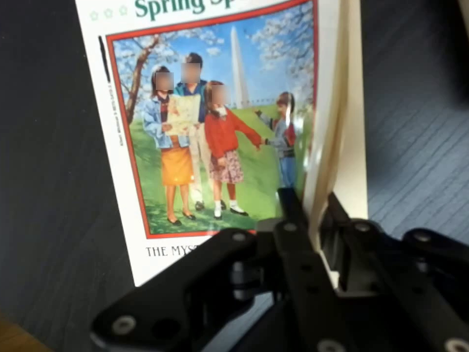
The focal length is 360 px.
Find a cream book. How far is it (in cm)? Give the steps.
Location: (223, 75)
Edges: (105, 143), (361, 92)
Apparent size = √((361 − 105)² + (143 − 92)²) = 261 px
Actual size ≈ 13.9 cm
Distance from the camera = focal length × actual size / apparent size = 360 × 13.9 / 261 = 19.2 cm
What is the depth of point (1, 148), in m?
0.21
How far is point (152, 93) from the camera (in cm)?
19.0
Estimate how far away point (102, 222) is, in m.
0.22
